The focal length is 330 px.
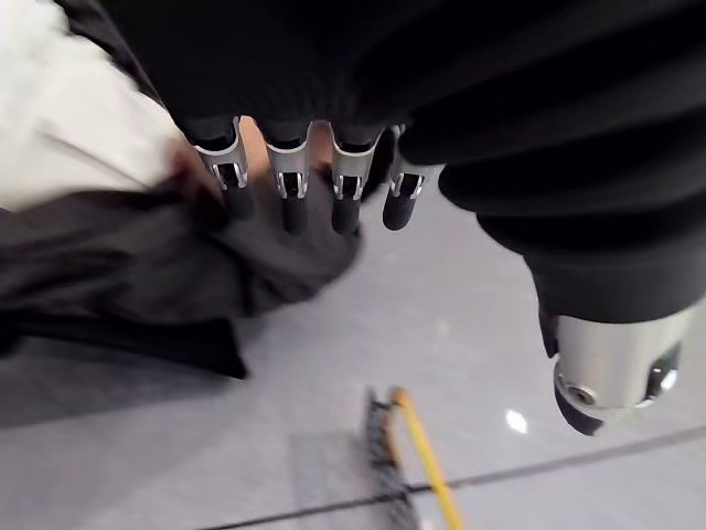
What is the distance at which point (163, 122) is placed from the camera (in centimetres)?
29.8

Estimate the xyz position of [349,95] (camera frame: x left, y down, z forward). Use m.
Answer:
(0.004, -0.052, 0.096)

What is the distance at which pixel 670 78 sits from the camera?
6.5 cm

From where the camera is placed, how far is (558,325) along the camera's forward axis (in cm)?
17.1

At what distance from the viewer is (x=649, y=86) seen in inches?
2.65

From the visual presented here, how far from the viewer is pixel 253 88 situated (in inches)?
3.81

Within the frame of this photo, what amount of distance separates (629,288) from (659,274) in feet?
0.036

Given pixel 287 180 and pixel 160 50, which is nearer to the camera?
pixel 160 50

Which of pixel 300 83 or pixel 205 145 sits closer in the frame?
pixel 300 83

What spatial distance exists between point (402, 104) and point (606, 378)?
17.6 centimetres

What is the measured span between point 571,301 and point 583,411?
0.093 m

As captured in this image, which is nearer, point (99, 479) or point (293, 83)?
point (293, 83)

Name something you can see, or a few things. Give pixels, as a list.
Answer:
- dark cloth (132, 266)

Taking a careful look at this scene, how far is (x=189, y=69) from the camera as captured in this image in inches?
3.55

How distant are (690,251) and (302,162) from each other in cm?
16.9

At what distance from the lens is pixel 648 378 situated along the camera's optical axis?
0.169 meters

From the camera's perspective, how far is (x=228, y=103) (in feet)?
0.336

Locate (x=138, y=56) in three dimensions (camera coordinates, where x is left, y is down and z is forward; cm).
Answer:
(5.8, -5.7, 8.6)
